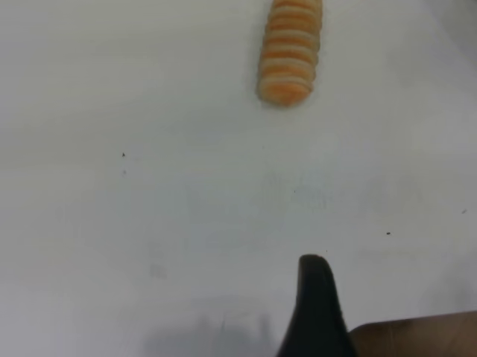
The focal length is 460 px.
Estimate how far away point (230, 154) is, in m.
0.512
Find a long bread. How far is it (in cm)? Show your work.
Pixel: (291, 52)
Endpoints: (261, 48), (318, 55)
Span in the image = sqrt((318 - 261)**2 + (55 - 48)**2) = 57 px
True span ~ 6.3 cm
Distance from the camera = focal length * true span / span in the image = 460 * 6.3 / 57 = 50.8 cm
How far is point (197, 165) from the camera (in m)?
0.508
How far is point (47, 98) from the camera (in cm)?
52.6
